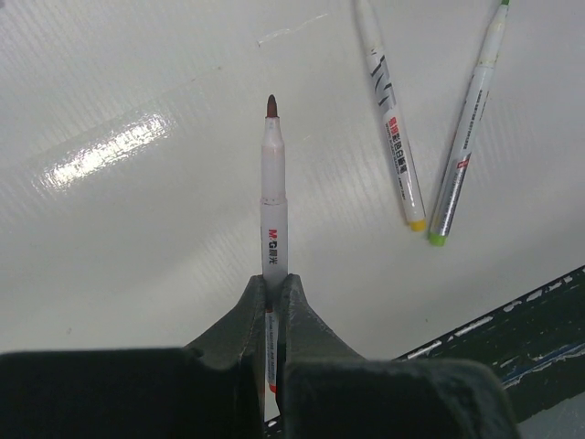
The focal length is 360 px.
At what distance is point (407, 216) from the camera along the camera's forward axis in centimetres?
20.6

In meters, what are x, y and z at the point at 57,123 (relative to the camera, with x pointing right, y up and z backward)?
(-0.110, 0.046, -0.161)

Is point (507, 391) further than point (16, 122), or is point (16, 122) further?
point (507, 391)

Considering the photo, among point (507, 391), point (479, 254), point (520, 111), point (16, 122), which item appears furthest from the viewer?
point (507, 391)

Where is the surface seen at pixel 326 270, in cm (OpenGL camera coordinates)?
(1.8, -2.8, -21.2)

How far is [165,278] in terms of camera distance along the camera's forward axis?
0.197m

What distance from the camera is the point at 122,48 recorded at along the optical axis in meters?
0.156

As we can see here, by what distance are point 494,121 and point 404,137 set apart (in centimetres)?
5.8

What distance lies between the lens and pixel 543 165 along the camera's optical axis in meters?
0.213

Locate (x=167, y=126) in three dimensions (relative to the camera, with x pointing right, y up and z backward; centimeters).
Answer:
(-6.2, 4.6, -17.0)

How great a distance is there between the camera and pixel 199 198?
18.4 centimetres

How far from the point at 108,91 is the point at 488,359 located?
0.966ft

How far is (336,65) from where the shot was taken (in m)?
0.174

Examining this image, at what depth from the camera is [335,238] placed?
20.6cm

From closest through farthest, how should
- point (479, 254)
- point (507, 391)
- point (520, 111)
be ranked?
point (520, 111) < point (479, 254) < point (507, 391)

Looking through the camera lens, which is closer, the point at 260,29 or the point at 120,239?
the point at 260,29

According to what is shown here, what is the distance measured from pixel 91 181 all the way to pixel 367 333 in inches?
7.27

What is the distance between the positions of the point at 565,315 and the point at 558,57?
0.179 metres

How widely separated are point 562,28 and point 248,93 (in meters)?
0.170

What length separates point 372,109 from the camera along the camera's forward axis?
0.184 metres

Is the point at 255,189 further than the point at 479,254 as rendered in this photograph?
No

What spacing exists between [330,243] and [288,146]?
6.1cm

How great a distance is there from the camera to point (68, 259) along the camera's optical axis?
0.603 ft
